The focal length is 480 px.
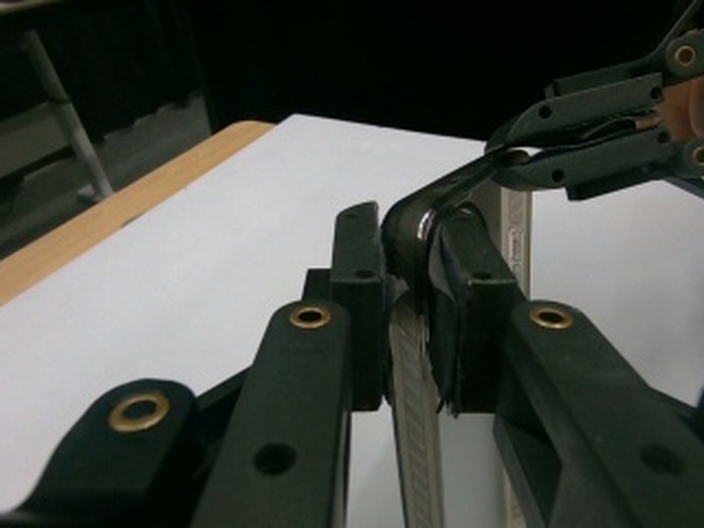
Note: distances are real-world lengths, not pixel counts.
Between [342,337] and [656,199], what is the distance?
0.43 metres

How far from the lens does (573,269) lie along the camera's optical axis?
348 mm

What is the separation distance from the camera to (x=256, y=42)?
1.43 metres

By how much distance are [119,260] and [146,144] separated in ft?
6.46

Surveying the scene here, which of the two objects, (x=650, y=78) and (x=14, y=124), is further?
(x=14, y=124)

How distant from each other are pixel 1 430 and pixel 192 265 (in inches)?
6.43

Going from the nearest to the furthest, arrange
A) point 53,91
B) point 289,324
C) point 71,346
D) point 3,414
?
point 289,324
point 3,414
point 71,346
point 53,91

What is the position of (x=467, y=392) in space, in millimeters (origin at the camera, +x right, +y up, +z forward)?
(21, -23, 86)

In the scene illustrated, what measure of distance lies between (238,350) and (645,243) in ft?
1.04

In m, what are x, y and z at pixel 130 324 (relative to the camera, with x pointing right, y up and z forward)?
(-0.158, -0.043, 0.347)

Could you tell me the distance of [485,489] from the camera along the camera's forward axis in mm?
119

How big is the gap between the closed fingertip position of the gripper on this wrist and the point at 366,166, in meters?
0.40

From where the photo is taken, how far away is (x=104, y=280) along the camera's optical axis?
1.276ft

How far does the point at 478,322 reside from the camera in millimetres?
80

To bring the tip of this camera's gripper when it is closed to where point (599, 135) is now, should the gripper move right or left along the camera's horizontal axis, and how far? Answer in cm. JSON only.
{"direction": "right", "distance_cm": 4.9}

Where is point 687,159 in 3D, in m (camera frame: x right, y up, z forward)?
(0.088, 0.027, 0.120)

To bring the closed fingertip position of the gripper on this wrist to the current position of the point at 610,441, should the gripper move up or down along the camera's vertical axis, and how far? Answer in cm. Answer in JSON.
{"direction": "down", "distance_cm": 1.7}

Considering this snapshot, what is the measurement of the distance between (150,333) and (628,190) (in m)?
0.41

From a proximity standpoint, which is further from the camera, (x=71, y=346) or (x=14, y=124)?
(x=14, y=124)

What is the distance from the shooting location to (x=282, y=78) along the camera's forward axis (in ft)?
5.09

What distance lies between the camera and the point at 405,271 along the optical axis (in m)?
0.09

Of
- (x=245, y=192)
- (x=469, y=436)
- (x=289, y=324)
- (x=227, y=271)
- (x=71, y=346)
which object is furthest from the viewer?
(x=245, y=192)

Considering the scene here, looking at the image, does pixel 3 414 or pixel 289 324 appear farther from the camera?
pixel 3 414

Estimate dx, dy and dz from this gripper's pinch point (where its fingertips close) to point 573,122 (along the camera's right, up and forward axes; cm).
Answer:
(4.0, 3.7, 0.5)

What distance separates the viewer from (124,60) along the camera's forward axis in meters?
2.16

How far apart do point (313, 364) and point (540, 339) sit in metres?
0.03

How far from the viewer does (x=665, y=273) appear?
0.33m
